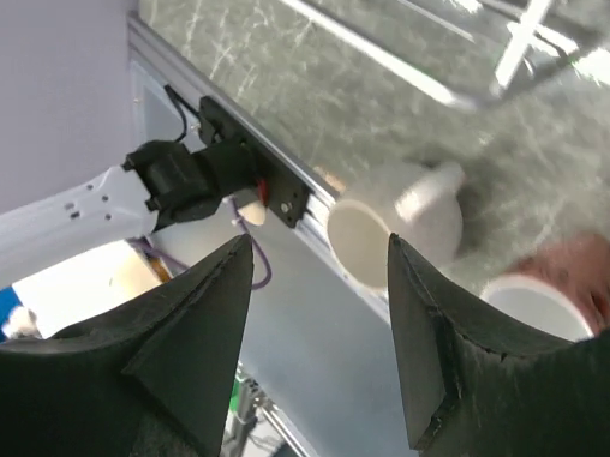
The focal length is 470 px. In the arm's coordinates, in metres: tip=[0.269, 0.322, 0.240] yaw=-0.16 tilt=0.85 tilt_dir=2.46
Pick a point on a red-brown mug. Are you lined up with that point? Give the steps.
Red-brown mug: pixel (554, 287)
Where the gripper would land if lowered straight down: (584, 96)
Offset right in the image ≈ 0.033 m (as if seen from straight overhead; perspective puts the point's pixel left of the landing spot)
Offset up in the image ≈ -0.081 m
Image right, in the arm's axes = (cos(yaw), sin(yaw)) = (cos(-0.16), sin(-0.16)) = (0.987, -0.159)
Image up, in the arm's axes = (-sin(yaw), cos(yaw)) = (0.159, 0.987)
Move = offset right × image right + offset up × image up = 0.033 × (0.987, -0.159) + (-0.081) × (0.159, 0.987) = (0.020, -0.085) m
New position = tip + move = (0.269, 0.322) + (0.020, -0.085) = (0.289, 0.237) m
Length of the move = √(0.020² + (-0.085)²) = 0.087 m
Lined up (within 0.02 m)? 0.087 ≥ 0.02, so no
